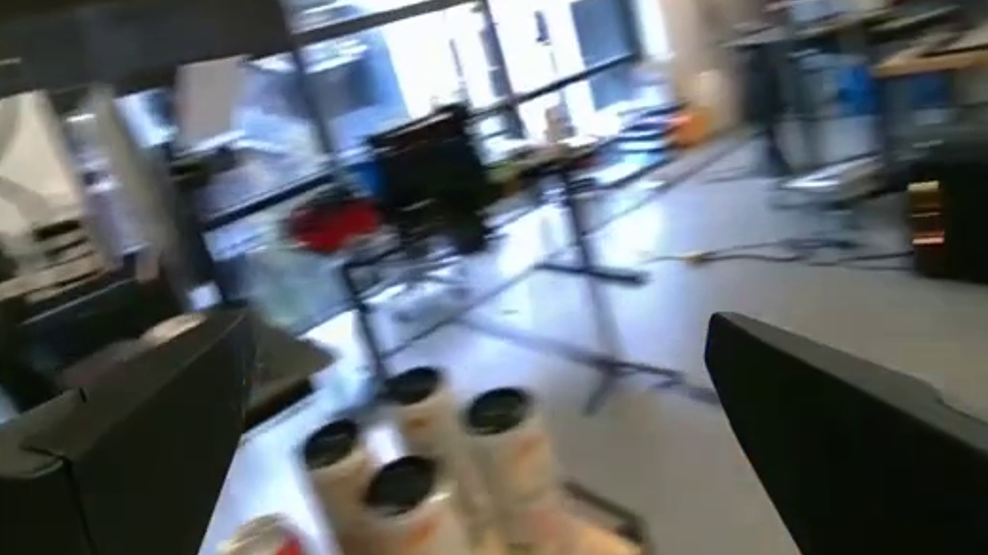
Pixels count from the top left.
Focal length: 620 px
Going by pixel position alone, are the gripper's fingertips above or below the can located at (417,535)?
above

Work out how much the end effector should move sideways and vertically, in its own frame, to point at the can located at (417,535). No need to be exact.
left: 2 centimetres and down: 25 centimetres

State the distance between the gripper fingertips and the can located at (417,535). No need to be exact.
31 centimetres

